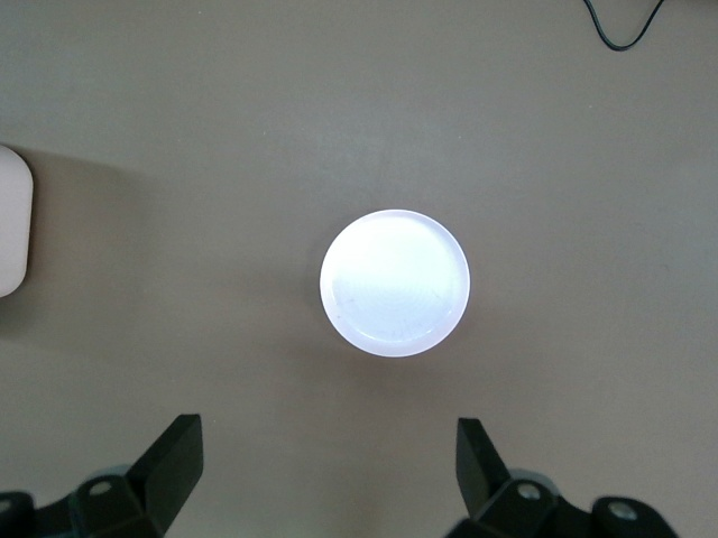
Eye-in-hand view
Tell me the distance between the camera and the spot at pixel (x=507, y=369). No need to be exact. It's 0.56 m away.
camera to the spot at pixel (x=167, y=54) distance pls
No need to be exact. Approximately 0.53 m.
Is it more than 0.4 m from the camera to the spot at pixel (x=70, y=391)? Write 1 for yes and 0 for no. 1
How far away does the spot at pixel (x=403, y=324) sit from the point where this was shot? No need to be exact. The depth is 0.56 m.
Next, the distance between the spot at pixel (x=167, y=54) and the spot at pixel (x=466, y=49). No need to be exact. Somewhere around 0.36 m.
Please estimate how far the spot at pixel (x=241, y=151) lies from the spot at pixel (x=70, y=391). No need to be exact. approx 0.40 m
Give the depth of the spot at pixel (x=241, y=151) relative to the camera. No need to be exact. Approximately 0.54 m.
